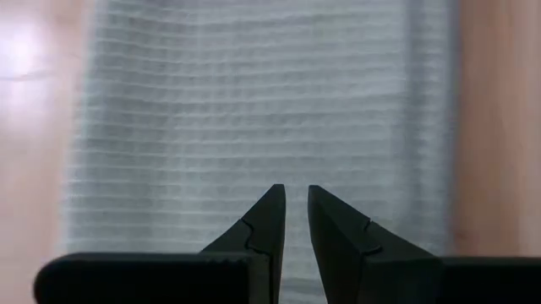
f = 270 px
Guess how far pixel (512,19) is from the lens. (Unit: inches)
4.7

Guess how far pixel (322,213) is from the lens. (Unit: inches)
3.2

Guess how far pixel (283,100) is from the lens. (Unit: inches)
5.2

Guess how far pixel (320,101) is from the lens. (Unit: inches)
5.1

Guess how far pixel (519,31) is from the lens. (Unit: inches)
4.7

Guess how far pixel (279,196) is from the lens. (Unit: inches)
3.7

